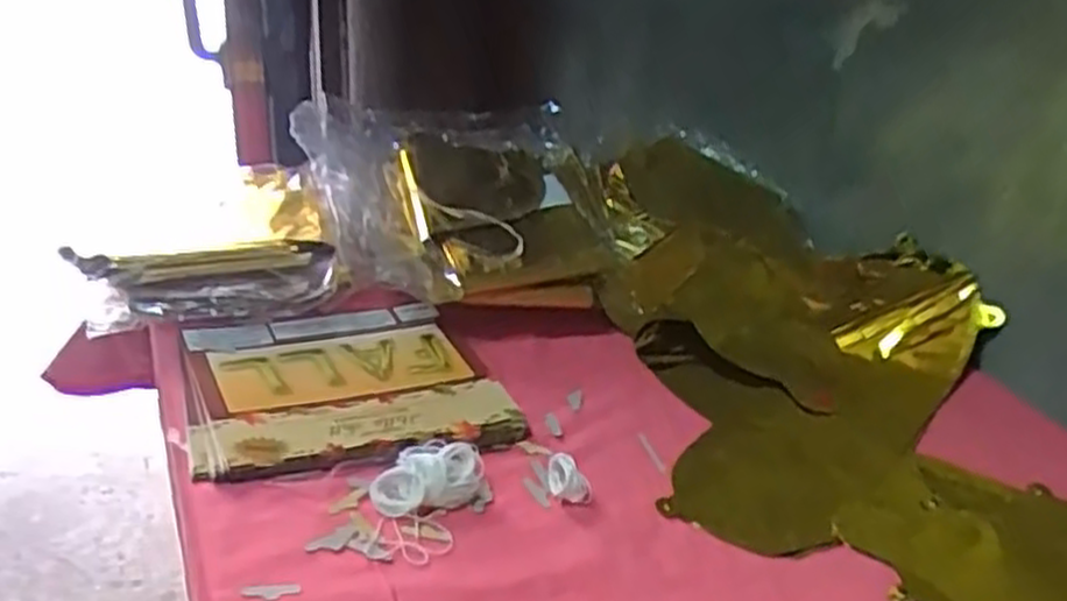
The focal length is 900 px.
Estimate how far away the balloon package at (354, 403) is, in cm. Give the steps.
Edges: (187, 446), (521, 409)
Actual size: about 22.8 cm
Size in the image = sqrt((521 - 187)^2 + (446 - 409)^2) = 336 px
Distance = focal length * actual size / size in the image = 900 * 22.8 / 336 = 61.1 cm
